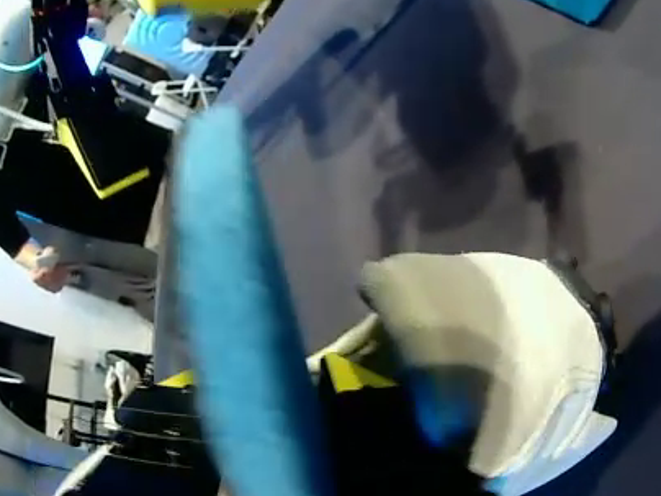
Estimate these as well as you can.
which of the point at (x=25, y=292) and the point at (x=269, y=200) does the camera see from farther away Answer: The point at (x=25, y=292).
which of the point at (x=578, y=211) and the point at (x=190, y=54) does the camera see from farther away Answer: The point at (x=190, y=54).
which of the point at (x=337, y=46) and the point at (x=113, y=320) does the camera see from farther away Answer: The point at (x=113, y=320).
